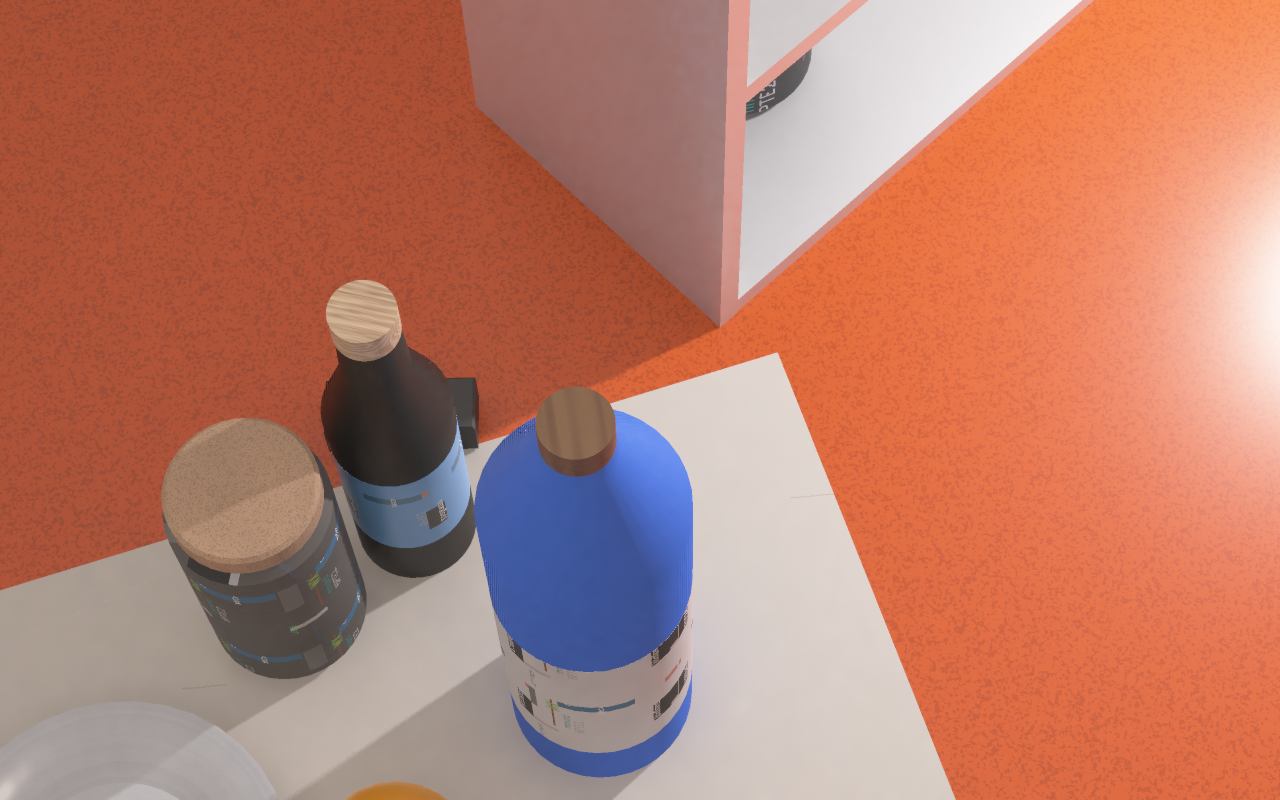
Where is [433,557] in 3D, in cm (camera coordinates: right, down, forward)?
(-10.2, 7.7, 119.2)

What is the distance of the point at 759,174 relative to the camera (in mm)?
1292

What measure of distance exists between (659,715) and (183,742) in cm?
23.4

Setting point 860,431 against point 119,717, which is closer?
point 119,717

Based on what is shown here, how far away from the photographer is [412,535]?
1.161 meters

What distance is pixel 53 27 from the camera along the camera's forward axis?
4.449 feet

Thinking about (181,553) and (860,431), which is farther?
(860,431)

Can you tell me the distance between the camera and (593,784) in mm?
1164

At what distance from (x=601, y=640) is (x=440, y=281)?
0.345 m

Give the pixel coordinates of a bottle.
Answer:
(591, 582)

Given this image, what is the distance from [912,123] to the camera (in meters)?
1.304

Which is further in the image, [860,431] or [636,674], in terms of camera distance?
[860,431]

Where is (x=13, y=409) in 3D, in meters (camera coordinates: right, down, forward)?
(-0.324, 0.005, 1.255)

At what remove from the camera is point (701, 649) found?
1.192 metres

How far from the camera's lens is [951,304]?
1.272 metres

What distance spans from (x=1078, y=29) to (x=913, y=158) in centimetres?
12.6

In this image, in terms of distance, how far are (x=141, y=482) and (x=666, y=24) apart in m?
0.378

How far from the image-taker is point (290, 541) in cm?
105.6
